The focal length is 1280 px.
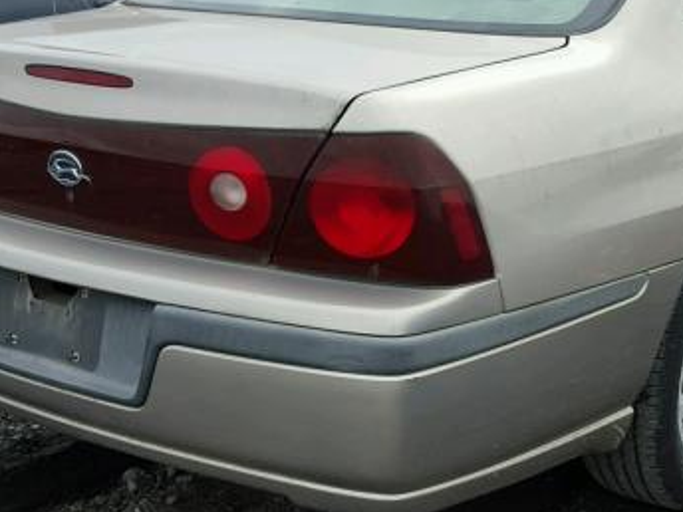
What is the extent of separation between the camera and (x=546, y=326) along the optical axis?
2.39 metres

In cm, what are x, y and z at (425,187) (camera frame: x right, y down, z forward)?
(15, -12, 224)

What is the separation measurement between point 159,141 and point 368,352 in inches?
23.2

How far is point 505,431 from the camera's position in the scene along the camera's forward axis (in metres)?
2.40

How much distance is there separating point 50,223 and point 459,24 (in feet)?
3.20

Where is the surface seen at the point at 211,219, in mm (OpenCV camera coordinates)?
(-242, -69, 2414)

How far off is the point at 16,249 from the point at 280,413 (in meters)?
0.72

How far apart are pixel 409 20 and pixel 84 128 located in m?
0.79

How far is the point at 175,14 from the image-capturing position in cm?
319

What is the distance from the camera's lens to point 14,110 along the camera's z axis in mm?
2687

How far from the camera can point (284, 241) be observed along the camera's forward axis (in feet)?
7.70

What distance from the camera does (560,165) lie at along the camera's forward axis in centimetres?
243

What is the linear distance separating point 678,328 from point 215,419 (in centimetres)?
105

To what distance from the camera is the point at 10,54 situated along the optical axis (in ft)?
8.93

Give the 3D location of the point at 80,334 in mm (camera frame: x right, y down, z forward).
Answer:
(-514, 155, 2569)

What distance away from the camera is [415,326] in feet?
7.31

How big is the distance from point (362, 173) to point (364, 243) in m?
0.12

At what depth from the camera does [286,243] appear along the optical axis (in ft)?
7.70

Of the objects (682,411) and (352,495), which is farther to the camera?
(682,411)

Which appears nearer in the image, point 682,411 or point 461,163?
point 461,163

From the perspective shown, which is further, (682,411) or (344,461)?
(682,411)
